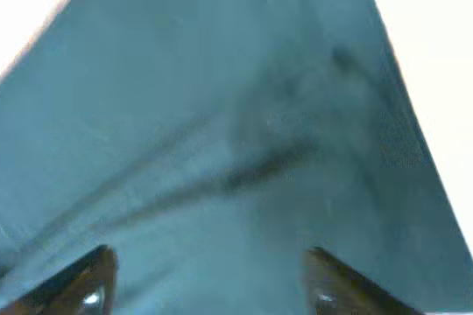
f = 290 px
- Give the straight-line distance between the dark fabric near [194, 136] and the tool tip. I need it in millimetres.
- That's about 101 millimetres.
